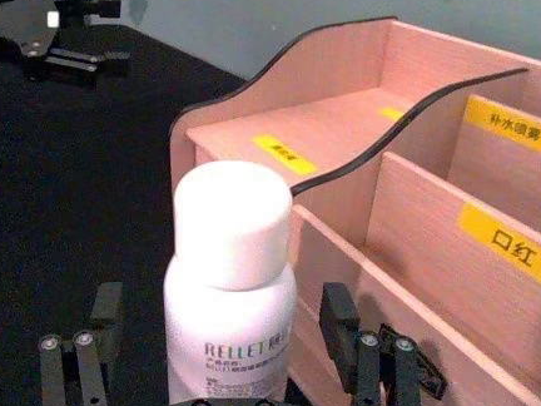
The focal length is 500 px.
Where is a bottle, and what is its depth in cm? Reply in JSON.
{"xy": [229, 282], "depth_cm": 14.3}
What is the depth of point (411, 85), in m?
0.365
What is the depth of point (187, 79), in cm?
64.9
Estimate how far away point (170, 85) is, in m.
0.630
